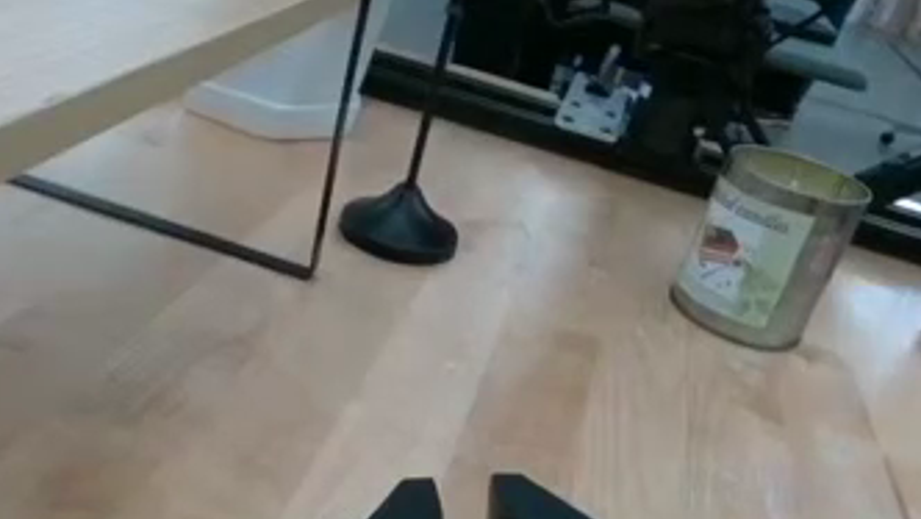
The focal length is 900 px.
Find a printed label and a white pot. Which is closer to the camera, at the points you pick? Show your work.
Printed label: pixel (739, 267), depth ≈ 47.5 cm
White pot: pixel (270, 95), depth ≈ 59.1 cm
Compare the depths: 47.5 < 59.1
Answer: printed label
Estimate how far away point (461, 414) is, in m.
0.377
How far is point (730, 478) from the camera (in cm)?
37.8
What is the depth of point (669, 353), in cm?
46.3
